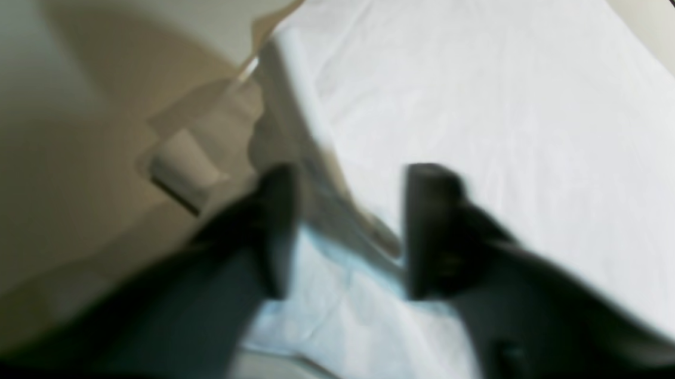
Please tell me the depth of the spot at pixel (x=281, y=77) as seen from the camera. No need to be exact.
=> The depth is 6in.
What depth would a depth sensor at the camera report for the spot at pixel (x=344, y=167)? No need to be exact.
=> Depth: 6in.
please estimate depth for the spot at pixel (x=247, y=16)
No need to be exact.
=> I'd estimate 6in.
